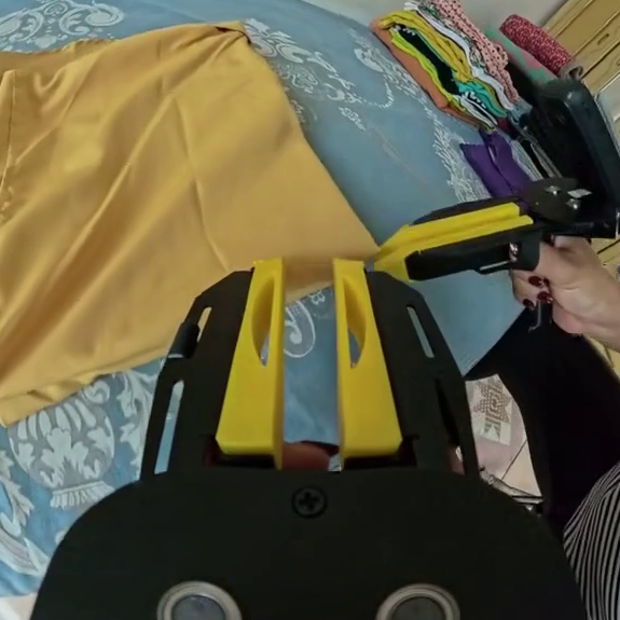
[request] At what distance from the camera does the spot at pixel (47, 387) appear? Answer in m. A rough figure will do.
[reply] 0.23 meters
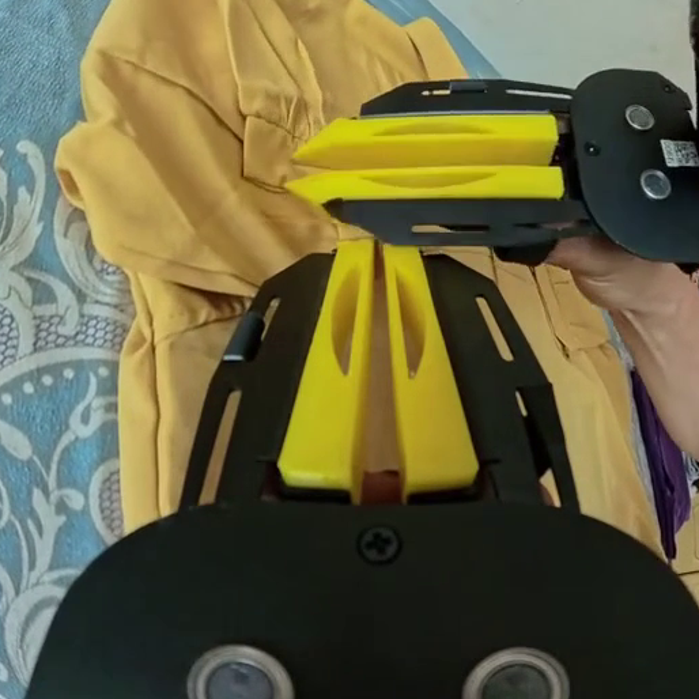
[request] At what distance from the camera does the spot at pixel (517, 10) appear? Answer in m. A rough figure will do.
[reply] 0.78 meters
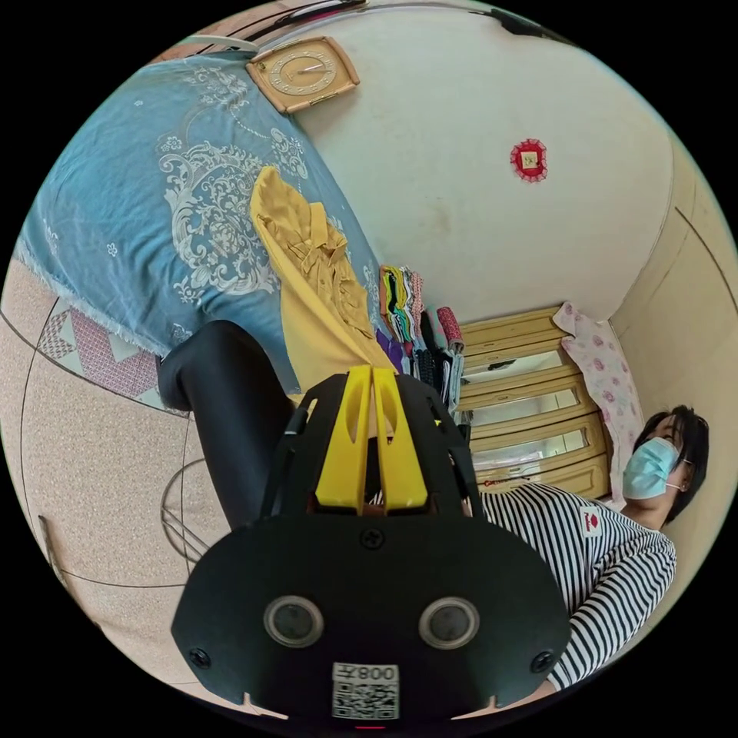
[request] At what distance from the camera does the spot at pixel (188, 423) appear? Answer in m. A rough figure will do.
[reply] 0.97 meters
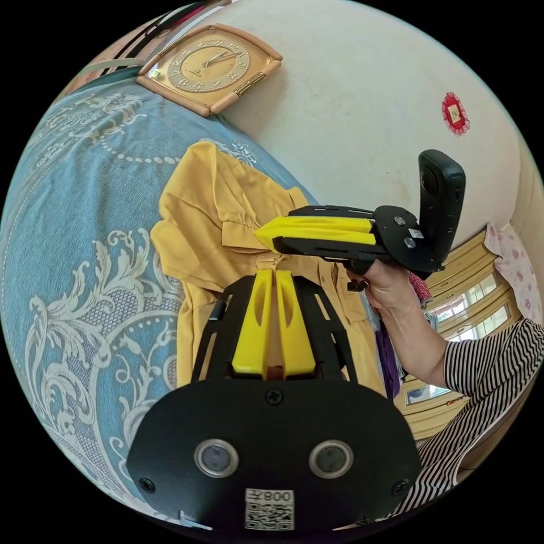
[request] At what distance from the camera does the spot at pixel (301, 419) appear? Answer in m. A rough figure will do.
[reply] 0.04 meters
